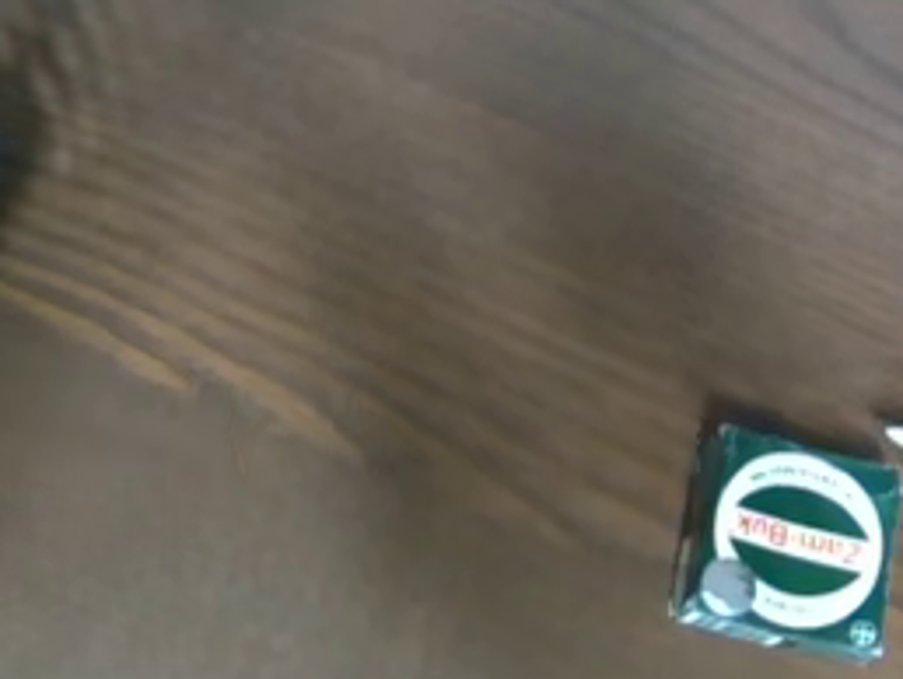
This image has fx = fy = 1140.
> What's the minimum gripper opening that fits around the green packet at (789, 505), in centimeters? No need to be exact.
6cm
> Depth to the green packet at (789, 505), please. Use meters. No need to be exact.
0.36m
